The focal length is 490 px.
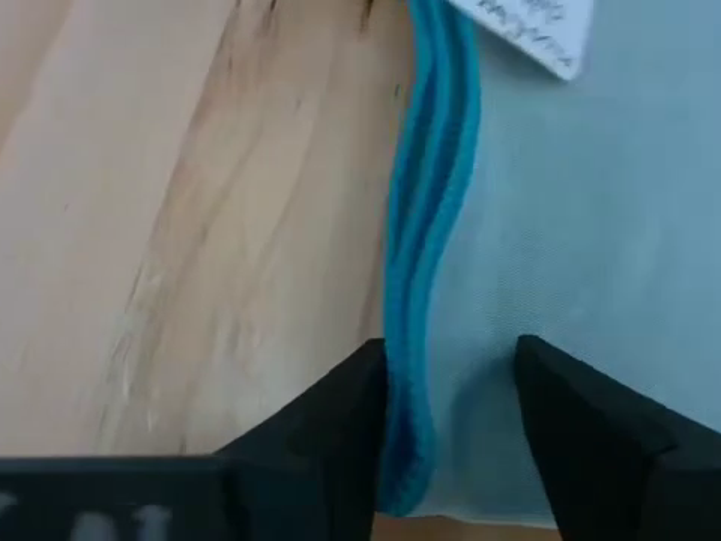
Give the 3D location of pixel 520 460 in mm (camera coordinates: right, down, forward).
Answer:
(33, 39, 97)

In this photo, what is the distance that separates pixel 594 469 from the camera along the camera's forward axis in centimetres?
6.8

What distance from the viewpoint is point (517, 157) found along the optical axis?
4.38 inches

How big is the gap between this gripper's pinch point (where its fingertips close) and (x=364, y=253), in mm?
31

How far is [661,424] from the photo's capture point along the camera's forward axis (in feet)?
0.202

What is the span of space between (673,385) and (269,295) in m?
0.089

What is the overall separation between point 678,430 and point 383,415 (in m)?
0.049

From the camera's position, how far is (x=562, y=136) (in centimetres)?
11.2

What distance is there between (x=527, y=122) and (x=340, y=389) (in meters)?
0.077

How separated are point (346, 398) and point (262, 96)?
0.257ft

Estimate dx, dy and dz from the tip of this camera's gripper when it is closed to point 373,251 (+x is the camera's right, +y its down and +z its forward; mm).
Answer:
(-17, -24, 0)

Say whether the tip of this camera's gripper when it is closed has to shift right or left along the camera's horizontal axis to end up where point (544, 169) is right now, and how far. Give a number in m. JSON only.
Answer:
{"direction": "right", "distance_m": 0.023}

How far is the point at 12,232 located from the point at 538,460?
0.121 metres

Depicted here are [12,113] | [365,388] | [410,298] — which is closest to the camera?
[365,388]

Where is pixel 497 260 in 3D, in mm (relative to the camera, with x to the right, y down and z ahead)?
(31, -2, 106)

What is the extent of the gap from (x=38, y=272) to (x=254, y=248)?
4.6 cm

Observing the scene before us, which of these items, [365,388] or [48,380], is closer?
[365,388]

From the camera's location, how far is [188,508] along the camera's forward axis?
37 millimetres

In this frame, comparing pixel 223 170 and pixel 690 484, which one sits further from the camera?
pixel 223 170

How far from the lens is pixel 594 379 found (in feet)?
0.256

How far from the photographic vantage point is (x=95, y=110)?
12.0 cm

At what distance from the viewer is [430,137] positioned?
0.110 m

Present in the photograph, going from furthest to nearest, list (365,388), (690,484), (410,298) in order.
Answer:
(410,298) > (365,388) > (690,484)

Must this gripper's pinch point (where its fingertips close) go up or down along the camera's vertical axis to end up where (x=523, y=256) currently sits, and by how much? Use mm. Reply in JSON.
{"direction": "up", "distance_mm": 23}

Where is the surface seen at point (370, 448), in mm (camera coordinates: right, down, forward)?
(2, 29, 80)

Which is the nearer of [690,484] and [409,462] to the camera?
[690,484]

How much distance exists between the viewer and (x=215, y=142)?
0.117 metres
